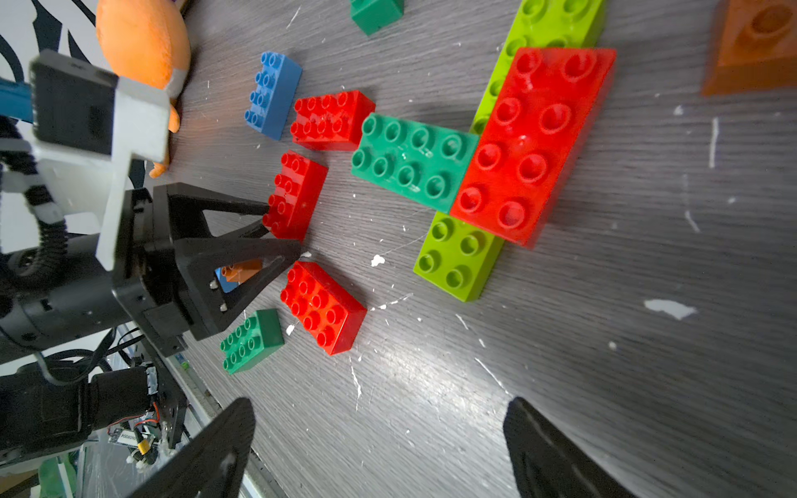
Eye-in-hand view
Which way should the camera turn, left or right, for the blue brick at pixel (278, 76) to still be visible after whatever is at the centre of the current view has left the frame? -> left
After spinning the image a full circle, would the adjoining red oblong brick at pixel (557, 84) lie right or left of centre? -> right
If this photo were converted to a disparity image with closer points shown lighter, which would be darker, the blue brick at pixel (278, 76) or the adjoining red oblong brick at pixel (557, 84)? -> the blue brick
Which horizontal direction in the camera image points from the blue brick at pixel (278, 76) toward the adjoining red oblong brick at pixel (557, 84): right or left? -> right
